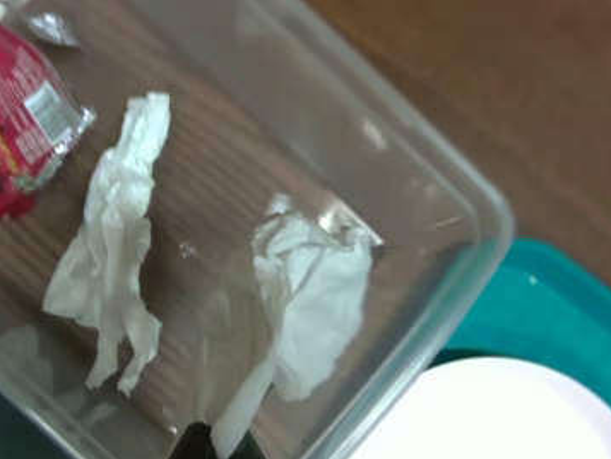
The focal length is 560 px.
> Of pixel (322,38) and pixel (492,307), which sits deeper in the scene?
pixel (492,307)
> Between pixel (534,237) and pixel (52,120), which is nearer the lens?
pixel (52,120)
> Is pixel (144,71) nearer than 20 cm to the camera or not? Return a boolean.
false
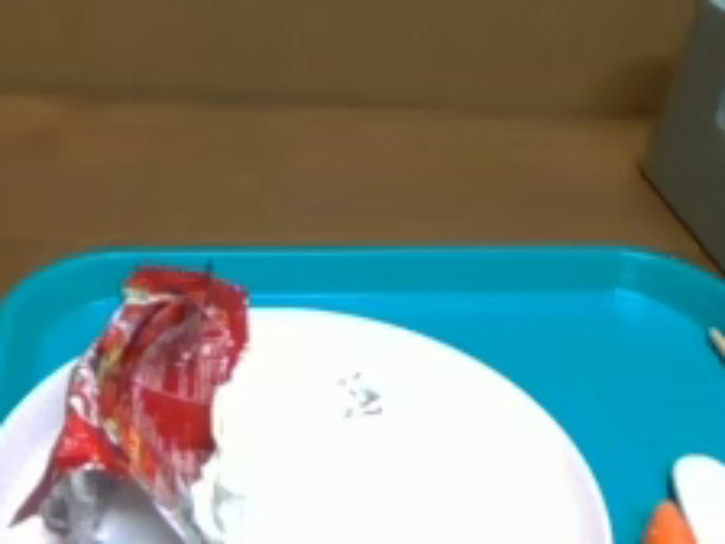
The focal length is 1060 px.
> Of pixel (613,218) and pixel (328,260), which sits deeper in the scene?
pixel (613,218)
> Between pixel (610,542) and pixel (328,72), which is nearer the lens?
pixel (610,542)
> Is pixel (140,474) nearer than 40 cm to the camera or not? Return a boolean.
true
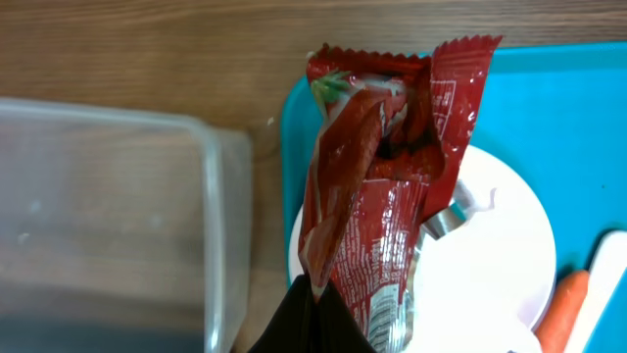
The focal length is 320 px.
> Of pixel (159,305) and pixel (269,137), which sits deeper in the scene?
pixel (159,305)
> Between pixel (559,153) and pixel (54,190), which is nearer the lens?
pixel (559,153)
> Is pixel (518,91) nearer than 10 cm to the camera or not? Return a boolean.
false
